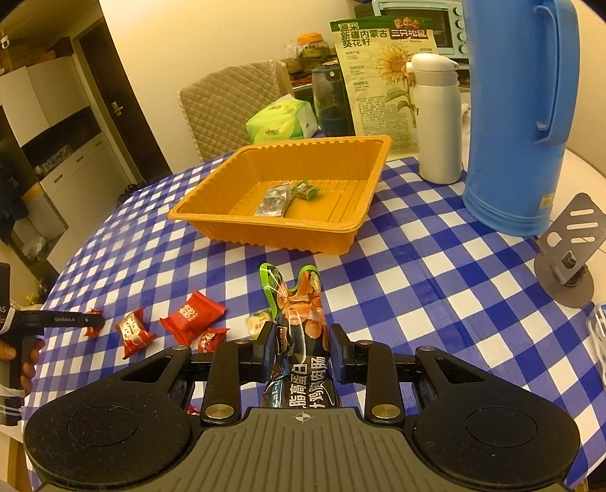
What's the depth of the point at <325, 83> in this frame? 17.5 in.
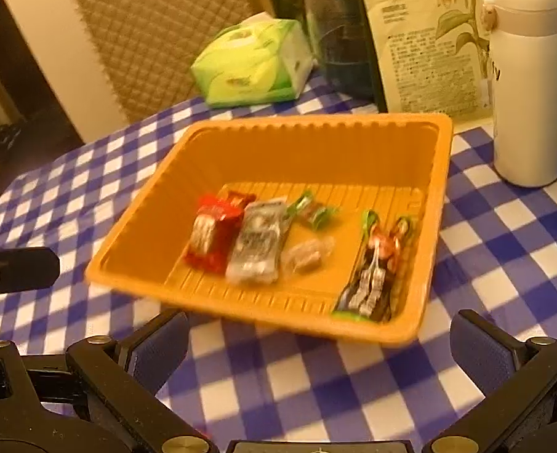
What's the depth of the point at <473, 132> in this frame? 17.0 in.
